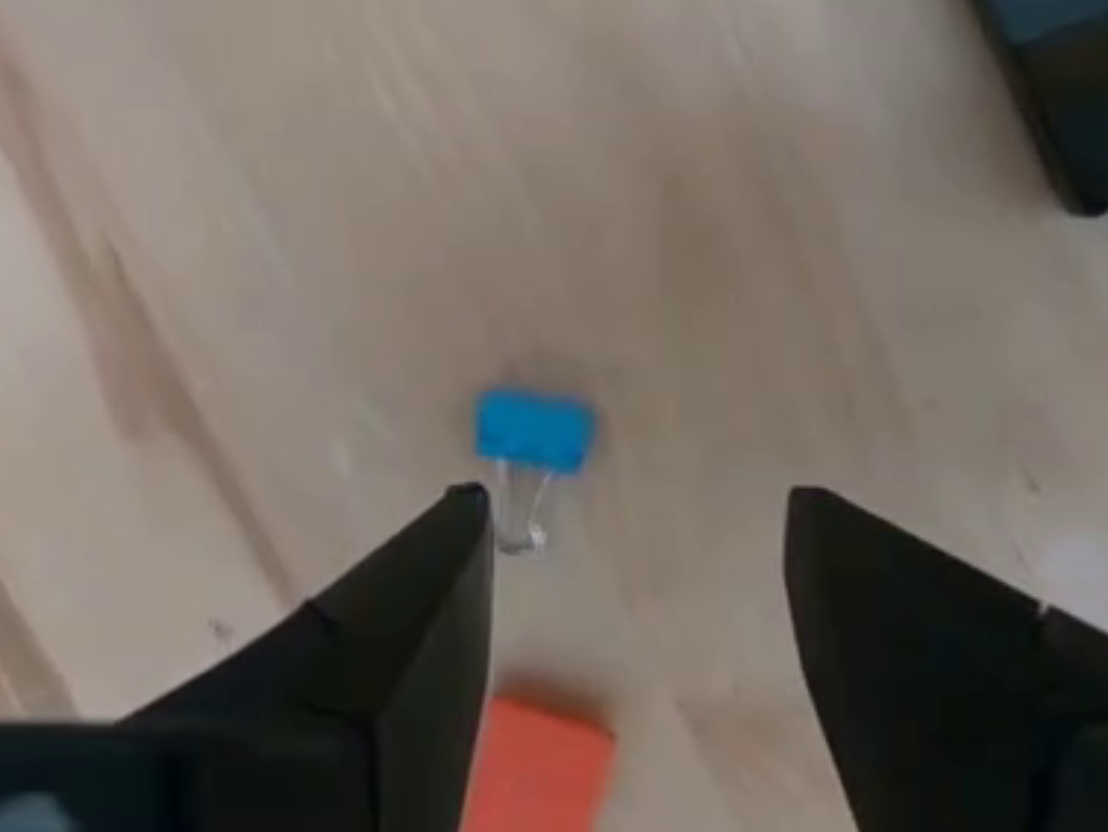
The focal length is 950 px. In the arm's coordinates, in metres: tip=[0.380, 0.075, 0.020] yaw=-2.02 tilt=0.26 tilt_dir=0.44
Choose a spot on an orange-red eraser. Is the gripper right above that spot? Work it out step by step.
Orange-red eraser: at (545, 754)
Going straight down, the gripper lands at: (656, 459)
Offset right in the image: about -0.015 m
Offset up in the image: about -0.043 m
Image right, in the arm's axes = (cos(yaw), sin(yaw)) = (cos(-2.02), sin(-2.02)) = (-0.434, -0.901)
Image up, in the arm's axes = (-sin(yaw), cos(yaw)) = (0.901, -0.434)
Move = offset right * image right + offset up * image up = -0.015 * (-0.434, -0.901) + (-0.043) * (0.901, -0.434) = (-0.032, 0.032) m
Target = tip + move = (0.380, 0.075) + (-0.032, 0.032) = (0.348, 0.107) m
Distance to move = sqrt((-0.032)^2 + 0.032^2) = 0.045 m
Lined up (within 0.02 m)? 0.045 >= 0.02, so no
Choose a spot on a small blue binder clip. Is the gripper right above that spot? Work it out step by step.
Small blue binder clip: at (530, 424)
Going straight down, the gripper lands at: (656, 459)
Offset right in the image: about -0.018 m
Offset up in the image: about 0.005 m
Image right, in the arm's axes = (cos(yaw), sin(yaw)) = (cos(-2.02), sin(-2.02)) = (-0.434, -0.901)
Image up, in the arm's axes = (-sin(yaw), cos(yaw)) = (0.901, -0.434)
Move = offset right * image right + offset up * image up = -0.018 * (-0.434, -0.901) + 0.005 * (0.901, -0.434) = (0.012, 0.014) m
Target = tip + move = (0.380, 0.075) + (0.012, 0.014) = (0.392, 0.089) m
Distance to move = sqrt(0.012^2 + 0.014^2) = 0.018 m
Lined up (within 0.02 m)? 0.018 < 0.02, so yes
